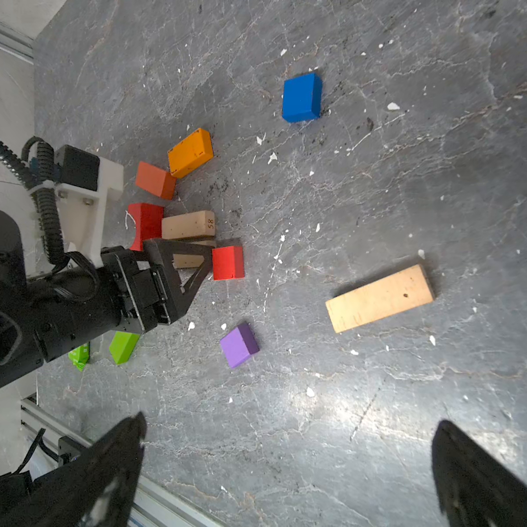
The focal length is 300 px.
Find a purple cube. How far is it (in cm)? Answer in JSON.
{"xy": [240, 346], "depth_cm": 28.2}
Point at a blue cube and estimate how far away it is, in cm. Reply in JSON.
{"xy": [304, 88], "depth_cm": 24.5}
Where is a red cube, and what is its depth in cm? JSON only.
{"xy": [228, 257], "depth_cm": 29.1}
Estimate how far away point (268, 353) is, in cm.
28.3
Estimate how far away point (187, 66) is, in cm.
34.6
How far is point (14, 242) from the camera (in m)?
0.156
